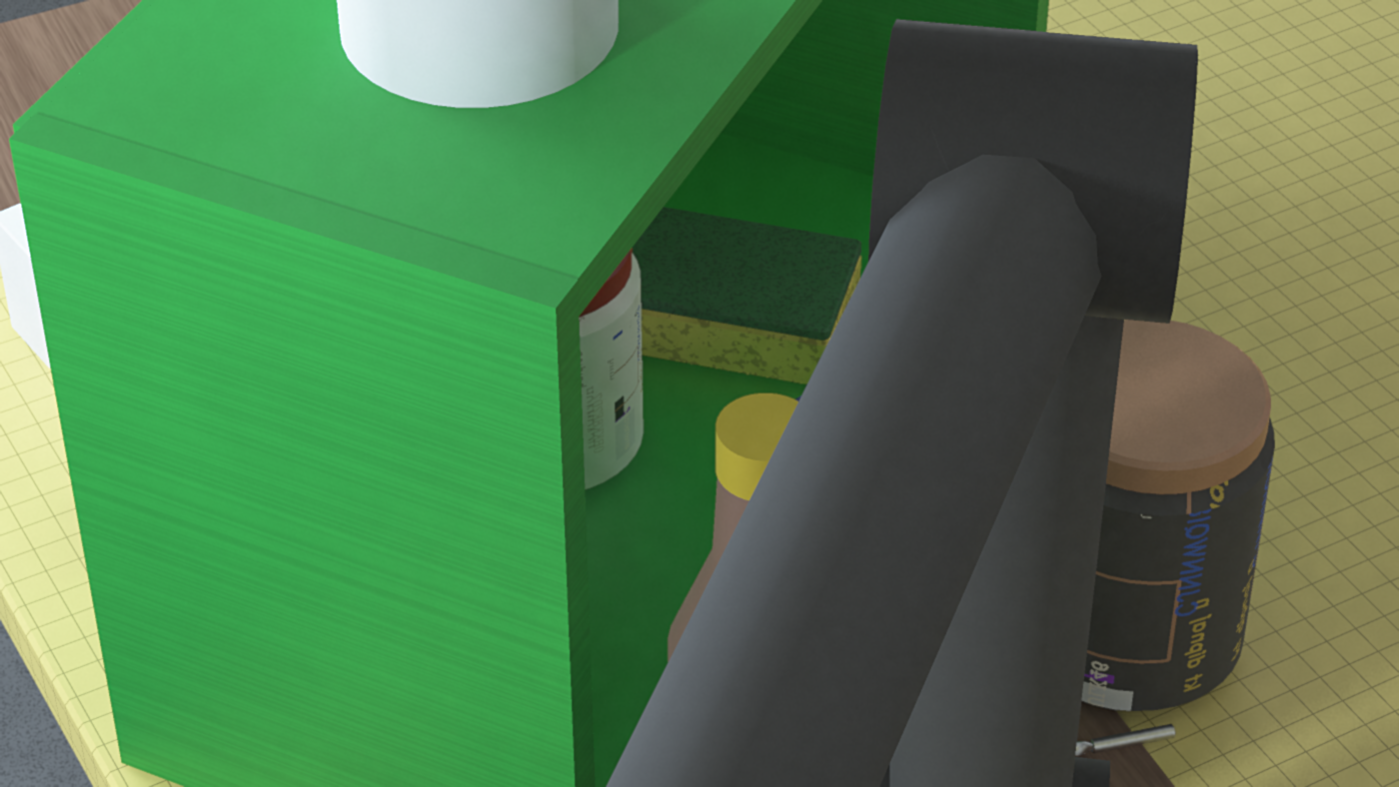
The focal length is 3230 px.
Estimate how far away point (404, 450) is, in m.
0.99
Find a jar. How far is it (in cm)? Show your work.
Location: (1178, 517)
Edges: (1163, 708), (1205, 330)
Apparent span = sqrt((1205 - 1163)**2 + (708 - 330)**2) = 380 px
Actual span ~ 14.0 cm
Depth = focal length * actual span / apparent span = 3230 * 14.0 / 380 = 119.0 cm
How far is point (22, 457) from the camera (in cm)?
129.2
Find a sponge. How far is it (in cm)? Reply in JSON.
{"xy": [741, 293], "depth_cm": 129.7}
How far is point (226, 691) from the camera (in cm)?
111.4
